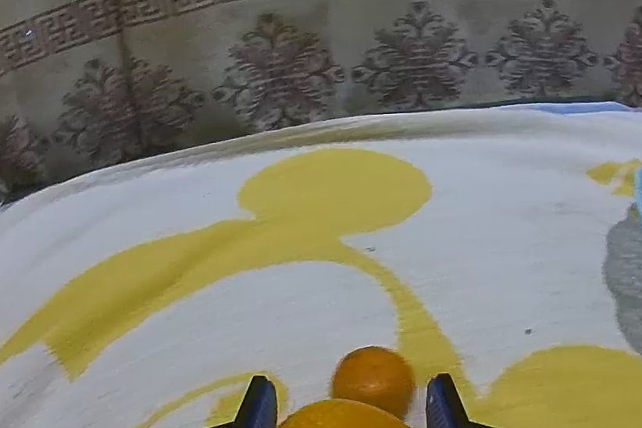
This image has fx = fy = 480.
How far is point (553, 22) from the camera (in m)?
0.468
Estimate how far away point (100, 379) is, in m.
0.247
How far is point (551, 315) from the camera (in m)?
0.261
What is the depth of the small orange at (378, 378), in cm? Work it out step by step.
True span ≈ 3.6 cm
Edges: (338, 366), (413, 389)
Apparent span = √((413 − 338)² + (389 − 366)²) = 78 px
Distance = focal length × true span / apparent span = 480 × 3.6 / 78 = 22.2 cm
